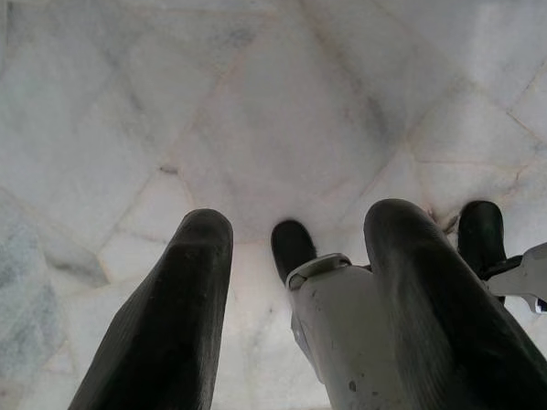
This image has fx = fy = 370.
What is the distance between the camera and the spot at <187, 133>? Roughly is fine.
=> 65 centimetres.
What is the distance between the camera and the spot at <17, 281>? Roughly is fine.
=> 67 centimetres.
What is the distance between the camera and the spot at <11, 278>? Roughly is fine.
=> 67 centimetres.
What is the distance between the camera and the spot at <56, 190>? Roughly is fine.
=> 66 centimetres.
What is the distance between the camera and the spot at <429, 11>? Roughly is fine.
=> 63 centimetres.
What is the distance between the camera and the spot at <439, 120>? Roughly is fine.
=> 64 centimetres.
